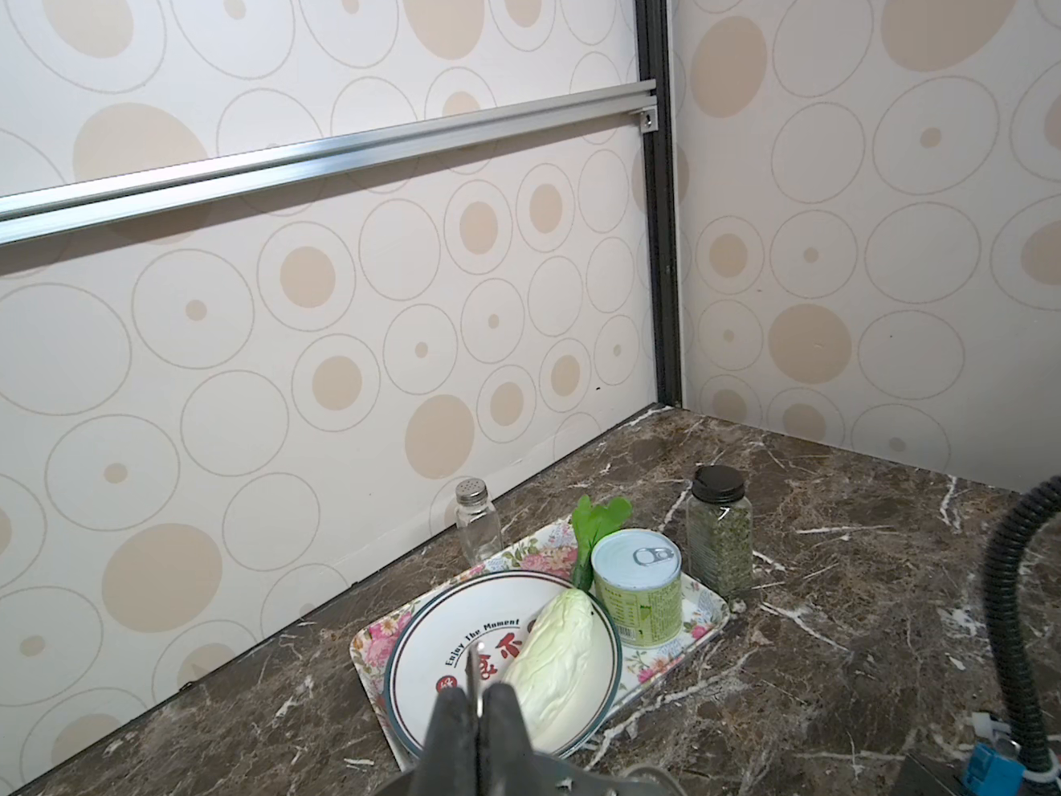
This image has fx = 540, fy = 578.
**Question:** Determine the length of the black-capped herb jar. (in cm) Answer in a sentence.
**Answer:** My estimate is 11.3 centimeters.

**Question:** What's the range from the camera to the black-capped herb jar (cm)? Tell me briefly.
**Answer:** Maybe 46.1 centimeters.

